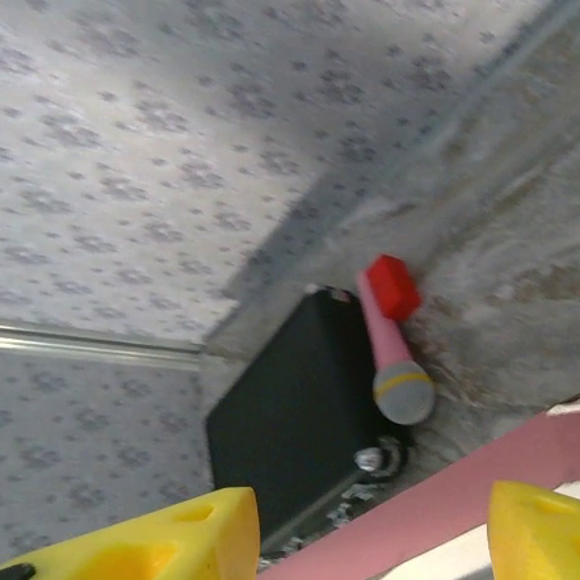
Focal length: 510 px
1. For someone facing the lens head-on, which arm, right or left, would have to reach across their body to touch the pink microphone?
Right
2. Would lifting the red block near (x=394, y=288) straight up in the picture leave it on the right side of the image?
Yes
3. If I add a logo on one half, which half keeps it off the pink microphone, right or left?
Left
